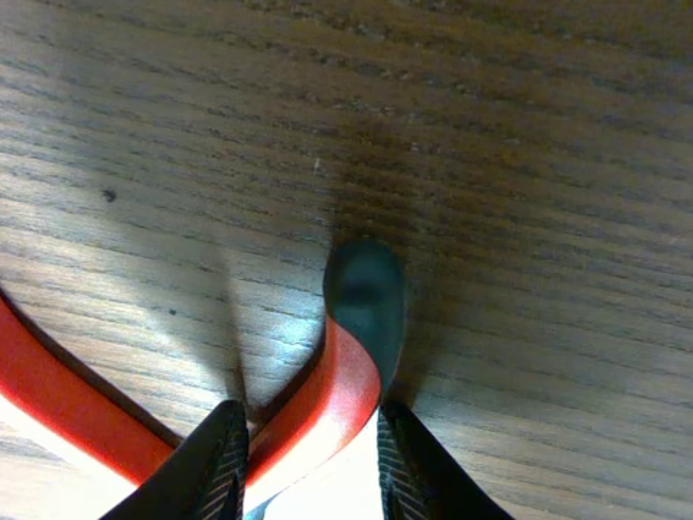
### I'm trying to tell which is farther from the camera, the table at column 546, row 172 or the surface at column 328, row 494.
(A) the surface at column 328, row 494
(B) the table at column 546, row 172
A

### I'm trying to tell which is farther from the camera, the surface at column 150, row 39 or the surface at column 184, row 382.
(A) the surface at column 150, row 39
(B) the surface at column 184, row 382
B

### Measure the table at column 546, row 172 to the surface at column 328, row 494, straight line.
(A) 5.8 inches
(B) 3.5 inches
B

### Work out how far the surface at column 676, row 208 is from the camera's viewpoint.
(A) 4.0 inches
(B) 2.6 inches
B

